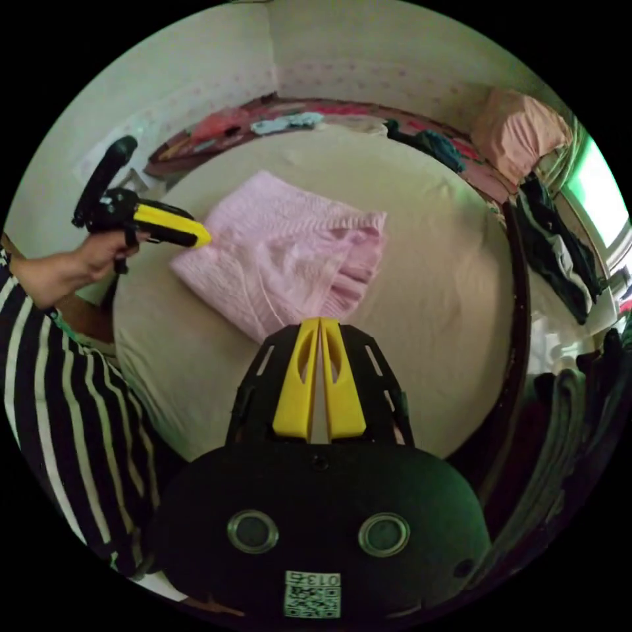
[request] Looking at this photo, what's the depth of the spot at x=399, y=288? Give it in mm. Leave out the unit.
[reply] 244
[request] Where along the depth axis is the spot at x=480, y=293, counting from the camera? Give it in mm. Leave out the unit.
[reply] 236
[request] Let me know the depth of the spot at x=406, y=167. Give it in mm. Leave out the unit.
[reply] 356
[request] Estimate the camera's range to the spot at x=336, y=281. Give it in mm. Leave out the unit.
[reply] 242
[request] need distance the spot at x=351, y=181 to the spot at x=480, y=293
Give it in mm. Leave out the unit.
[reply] 339
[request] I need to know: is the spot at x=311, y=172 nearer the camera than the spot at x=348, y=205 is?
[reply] No
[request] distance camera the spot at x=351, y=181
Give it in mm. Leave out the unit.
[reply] 332
